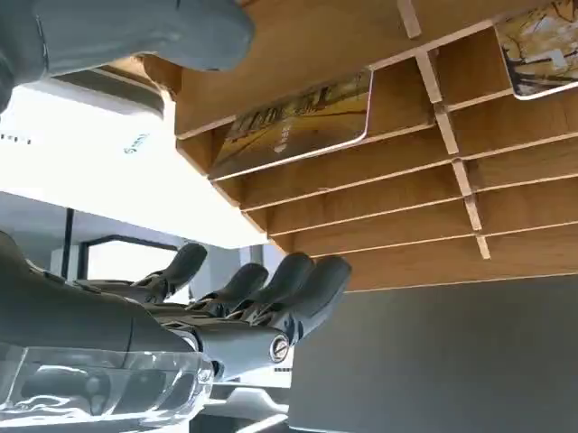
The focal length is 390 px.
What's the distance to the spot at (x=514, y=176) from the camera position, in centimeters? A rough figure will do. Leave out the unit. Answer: 16
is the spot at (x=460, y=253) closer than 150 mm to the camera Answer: Nope
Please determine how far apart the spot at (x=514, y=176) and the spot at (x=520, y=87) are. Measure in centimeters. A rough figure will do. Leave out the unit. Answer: 8
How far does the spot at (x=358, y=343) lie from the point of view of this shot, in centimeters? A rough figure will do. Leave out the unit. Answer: 33
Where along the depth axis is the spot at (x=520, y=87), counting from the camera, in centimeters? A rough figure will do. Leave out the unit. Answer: 9
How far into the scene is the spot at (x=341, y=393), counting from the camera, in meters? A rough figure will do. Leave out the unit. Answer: 0.31
